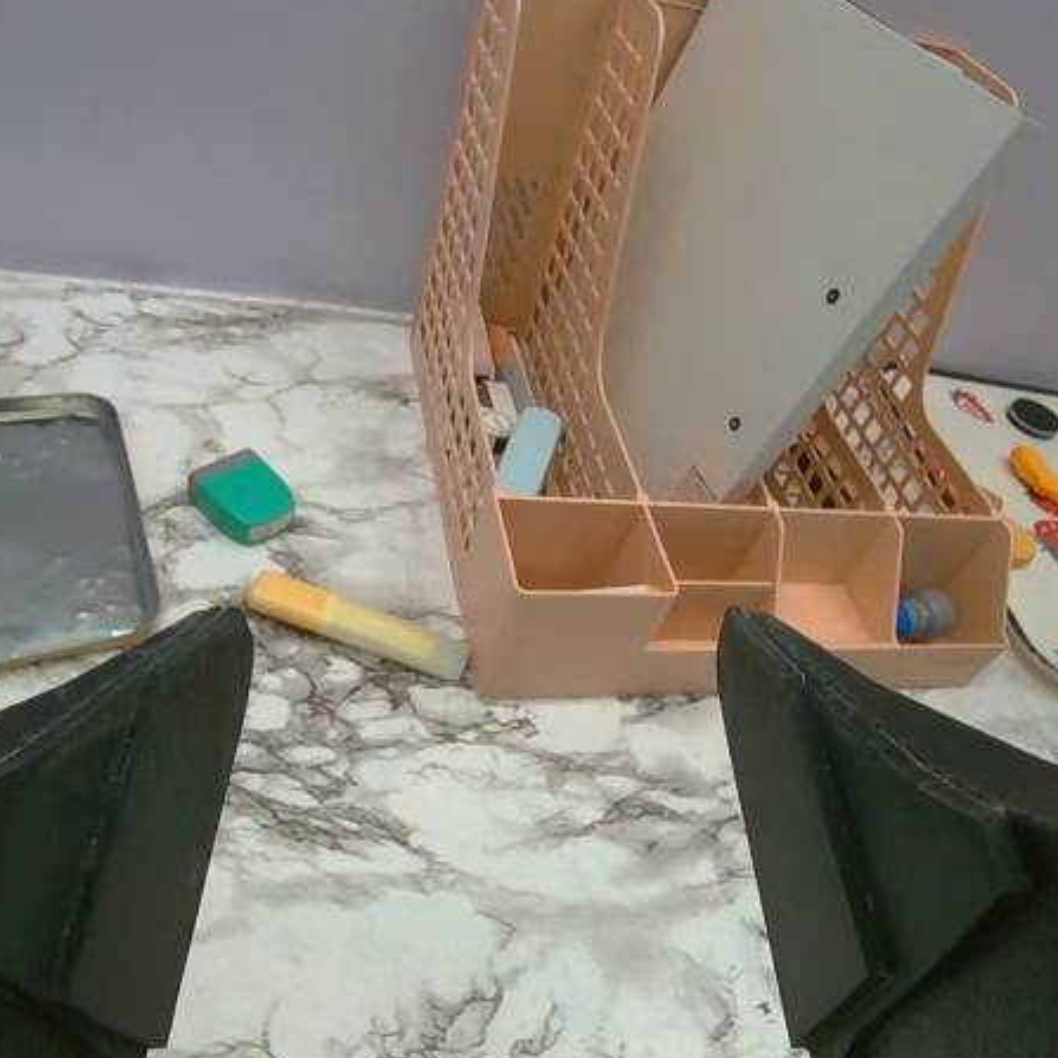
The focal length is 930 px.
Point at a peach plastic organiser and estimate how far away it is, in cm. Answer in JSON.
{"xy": [555, 609], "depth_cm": 44.2}
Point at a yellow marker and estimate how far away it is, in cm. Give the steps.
Location: (275, 597)
Endpoints: (251, 586), (463, 666)
Span in pixels = sqrt((463 - 251)^2 + (666 - 586)^2) = 227 px
Actual span: about 11.8 cm
Depth = focal length * actual span / span in pixels = 930 * 11.8 / 227 = 48.3 cm
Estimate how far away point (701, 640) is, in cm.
53.5
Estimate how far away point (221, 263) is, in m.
0.67
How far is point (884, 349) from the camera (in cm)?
65.9
